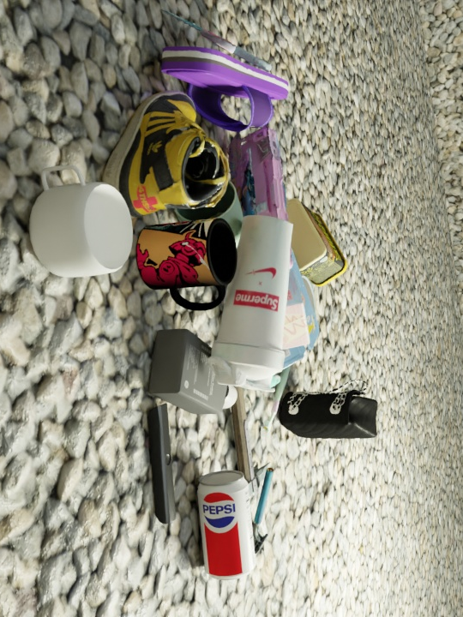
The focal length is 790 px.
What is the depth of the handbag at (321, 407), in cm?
137.1
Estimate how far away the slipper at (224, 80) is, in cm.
109.4
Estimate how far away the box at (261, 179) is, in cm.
114.3
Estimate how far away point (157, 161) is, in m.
0.910
